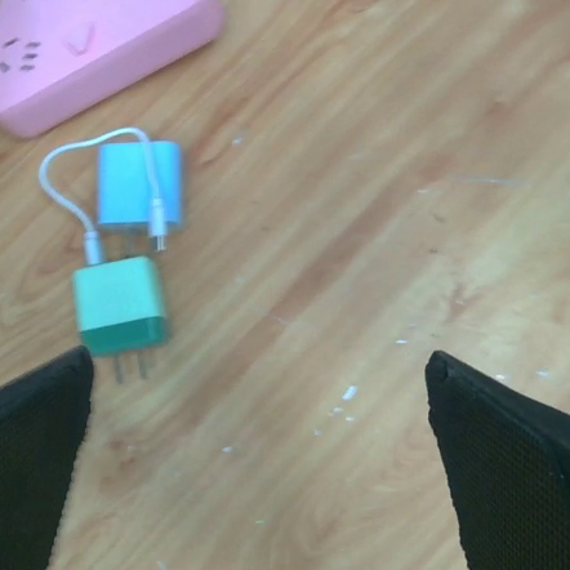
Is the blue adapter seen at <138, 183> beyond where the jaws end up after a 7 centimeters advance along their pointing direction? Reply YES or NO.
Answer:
YES.
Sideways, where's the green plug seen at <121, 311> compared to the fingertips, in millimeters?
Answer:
69 millimeters to the left, approximately.
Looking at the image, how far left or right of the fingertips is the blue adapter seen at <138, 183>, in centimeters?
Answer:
6.4 centimeters to the left to line up with the blue adapter seen at <138, 183>.
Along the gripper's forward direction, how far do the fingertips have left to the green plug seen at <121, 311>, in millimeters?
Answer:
Estimated 84 millimeters.
